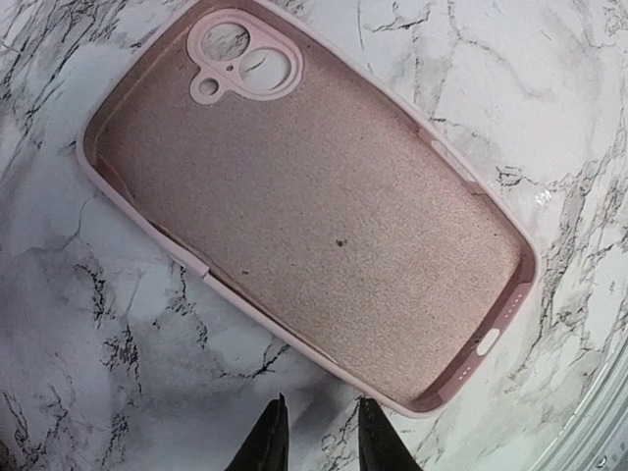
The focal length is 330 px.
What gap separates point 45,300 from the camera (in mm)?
88

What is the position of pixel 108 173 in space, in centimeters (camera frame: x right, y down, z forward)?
(-6.7, -2.2, 8.8)

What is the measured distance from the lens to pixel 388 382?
4.20 inches

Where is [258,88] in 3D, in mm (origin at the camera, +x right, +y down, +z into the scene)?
(-19, -48, 96)

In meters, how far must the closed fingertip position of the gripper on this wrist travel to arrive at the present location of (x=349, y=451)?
0.030

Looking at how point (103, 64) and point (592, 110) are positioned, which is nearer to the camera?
point (103, 64)

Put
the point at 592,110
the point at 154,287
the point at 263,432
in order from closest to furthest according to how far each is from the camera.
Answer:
the point at 263,432
the point at 154,287
the point at 592,110

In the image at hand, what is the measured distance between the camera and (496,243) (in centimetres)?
10.9

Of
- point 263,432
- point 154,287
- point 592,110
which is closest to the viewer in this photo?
point 263,432

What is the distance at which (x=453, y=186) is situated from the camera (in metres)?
0.107

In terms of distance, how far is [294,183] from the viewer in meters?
0.099

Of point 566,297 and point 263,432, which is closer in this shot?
point 263,432

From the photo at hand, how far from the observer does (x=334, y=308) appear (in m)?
0.103

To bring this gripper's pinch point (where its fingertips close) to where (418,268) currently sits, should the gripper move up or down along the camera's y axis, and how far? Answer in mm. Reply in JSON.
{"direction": "up", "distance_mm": 44}

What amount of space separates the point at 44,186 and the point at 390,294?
12.5 cm

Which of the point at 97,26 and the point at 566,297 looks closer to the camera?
the point at 97,26

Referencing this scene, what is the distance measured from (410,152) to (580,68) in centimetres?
12.0

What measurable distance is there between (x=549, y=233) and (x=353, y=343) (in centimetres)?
9.3

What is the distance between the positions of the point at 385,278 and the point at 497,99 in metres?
0.083

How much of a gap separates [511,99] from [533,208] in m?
0.045

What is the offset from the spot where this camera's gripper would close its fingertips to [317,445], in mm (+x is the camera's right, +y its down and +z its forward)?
(-2, 20, 11)

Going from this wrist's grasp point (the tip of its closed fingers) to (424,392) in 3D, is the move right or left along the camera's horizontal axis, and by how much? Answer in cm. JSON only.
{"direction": "right", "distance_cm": 3.7}

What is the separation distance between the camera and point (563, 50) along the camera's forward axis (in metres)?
0.115

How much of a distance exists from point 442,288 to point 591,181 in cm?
9.8

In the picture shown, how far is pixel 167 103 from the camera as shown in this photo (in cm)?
9.2

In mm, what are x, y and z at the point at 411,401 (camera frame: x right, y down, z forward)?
(33, 58, 108)

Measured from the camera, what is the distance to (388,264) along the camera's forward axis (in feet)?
0.344
